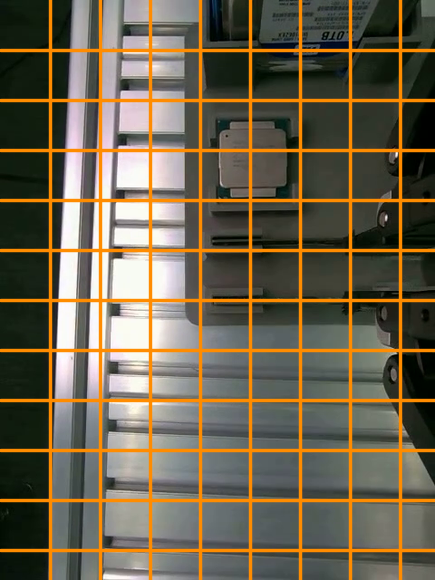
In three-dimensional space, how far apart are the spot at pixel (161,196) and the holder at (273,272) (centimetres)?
About 9.4 cm.
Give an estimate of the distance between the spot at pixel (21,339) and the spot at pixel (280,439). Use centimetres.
About 108.9 cm.
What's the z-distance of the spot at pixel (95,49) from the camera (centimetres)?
About 25.7 cm.
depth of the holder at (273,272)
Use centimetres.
About 23.5 cm.
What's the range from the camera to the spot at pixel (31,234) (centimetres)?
About 111.6 cm.
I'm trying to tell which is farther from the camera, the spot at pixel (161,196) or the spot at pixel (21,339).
The spot at pixel (21,339).
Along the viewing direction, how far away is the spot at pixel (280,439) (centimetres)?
About 24.0 cm.
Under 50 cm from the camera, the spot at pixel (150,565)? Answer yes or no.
Yes.
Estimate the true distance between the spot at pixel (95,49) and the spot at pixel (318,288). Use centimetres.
About 23.5 cm.
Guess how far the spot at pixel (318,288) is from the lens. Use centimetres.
About 23.4 cm.
